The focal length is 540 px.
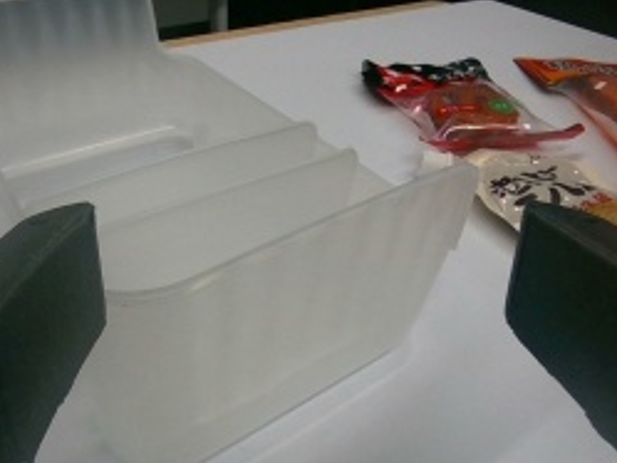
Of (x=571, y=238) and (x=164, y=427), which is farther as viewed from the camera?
(x=164, y=427)

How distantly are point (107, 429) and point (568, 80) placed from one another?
451 millimetres

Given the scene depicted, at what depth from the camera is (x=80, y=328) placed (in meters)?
0.088

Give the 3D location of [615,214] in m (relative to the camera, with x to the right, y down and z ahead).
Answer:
(0.160, -0.009, 0.291)

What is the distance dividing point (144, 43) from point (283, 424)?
23.2 cm

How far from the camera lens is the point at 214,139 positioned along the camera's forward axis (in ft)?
1.038

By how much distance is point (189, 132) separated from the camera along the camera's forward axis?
336 mm

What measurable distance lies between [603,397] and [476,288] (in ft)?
0.580

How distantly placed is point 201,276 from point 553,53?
21.73 inches

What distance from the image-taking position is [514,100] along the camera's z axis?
0.396 meters

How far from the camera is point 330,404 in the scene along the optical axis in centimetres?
19.7

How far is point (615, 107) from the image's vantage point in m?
0.407

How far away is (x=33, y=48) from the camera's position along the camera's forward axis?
0.274 metres

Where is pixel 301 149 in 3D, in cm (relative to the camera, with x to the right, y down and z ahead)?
(-0.4, -3.6, 23.7)

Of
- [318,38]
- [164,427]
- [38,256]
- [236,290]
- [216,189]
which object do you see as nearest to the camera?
[38,256]

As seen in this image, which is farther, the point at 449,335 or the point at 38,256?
the point at 449,335

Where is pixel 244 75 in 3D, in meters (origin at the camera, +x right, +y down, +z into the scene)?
(-0.053, -0.127, 0.440)

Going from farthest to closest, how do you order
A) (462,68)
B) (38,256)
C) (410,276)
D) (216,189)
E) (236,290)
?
(462,68) > (216,189) > (410,276) > (236,290) > (38,256)

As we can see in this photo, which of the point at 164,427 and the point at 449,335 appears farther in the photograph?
the point at 449,335

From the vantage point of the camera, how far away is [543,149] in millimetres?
381

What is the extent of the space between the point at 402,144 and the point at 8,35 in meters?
0.242

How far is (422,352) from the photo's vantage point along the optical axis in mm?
222

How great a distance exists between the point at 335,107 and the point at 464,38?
0.240 metres
